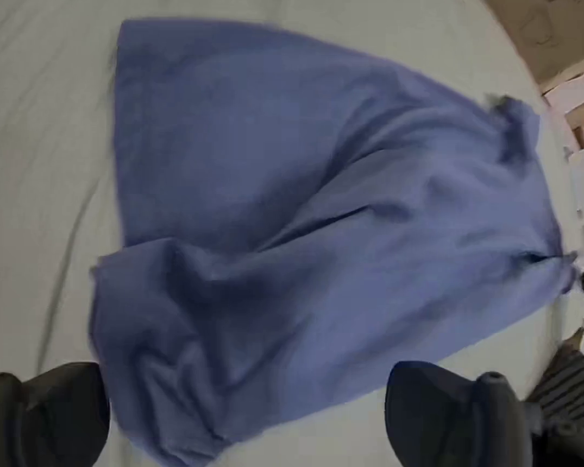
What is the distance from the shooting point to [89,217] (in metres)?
0.126

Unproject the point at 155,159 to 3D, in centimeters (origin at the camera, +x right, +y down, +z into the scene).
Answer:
(-7.2, -4.0, 15.1)

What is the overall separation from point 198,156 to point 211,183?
0.017 metres

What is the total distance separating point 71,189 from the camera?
124 millimetres

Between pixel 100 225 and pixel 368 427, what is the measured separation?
0.712ft

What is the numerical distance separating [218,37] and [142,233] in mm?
143

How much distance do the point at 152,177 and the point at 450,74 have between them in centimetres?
36.2

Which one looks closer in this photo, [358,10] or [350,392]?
[350,392]

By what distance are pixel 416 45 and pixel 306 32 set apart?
0.168 m

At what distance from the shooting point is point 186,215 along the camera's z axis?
155 millimetres

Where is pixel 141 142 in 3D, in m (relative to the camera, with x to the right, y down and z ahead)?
(-0.080, -0.049, 0.147)

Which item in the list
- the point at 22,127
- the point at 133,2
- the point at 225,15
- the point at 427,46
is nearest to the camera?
the point at 22,127

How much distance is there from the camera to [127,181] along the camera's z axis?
0.141 metres

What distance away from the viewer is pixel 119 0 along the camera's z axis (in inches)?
6.06

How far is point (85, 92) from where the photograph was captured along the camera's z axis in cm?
13.4

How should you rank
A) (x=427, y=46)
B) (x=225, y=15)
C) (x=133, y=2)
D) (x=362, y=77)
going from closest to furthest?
(x=133, y=2) → (x=225, y=15) → (x=362, y=77) → (x=427, y=46)

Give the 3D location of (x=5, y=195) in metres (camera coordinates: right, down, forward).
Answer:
(-0.140, -0.019, 0.106)

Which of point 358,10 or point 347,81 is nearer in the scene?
point 347,81

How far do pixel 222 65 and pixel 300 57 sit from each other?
0.203 feet

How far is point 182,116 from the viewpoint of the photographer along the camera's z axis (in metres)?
0.160

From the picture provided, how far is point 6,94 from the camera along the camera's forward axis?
0.112 meters

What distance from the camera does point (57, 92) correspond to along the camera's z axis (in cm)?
12.7

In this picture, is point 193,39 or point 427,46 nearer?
point 193,39
